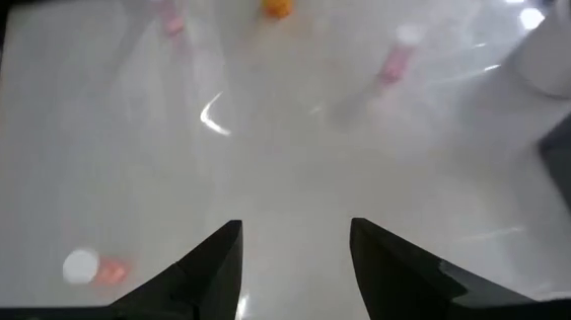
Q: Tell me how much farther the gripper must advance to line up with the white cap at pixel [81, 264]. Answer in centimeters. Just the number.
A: 17.8
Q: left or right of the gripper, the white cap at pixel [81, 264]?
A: left
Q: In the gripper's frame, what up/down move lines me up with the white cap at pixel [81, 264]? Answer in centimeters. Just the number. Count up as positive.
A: -13.6
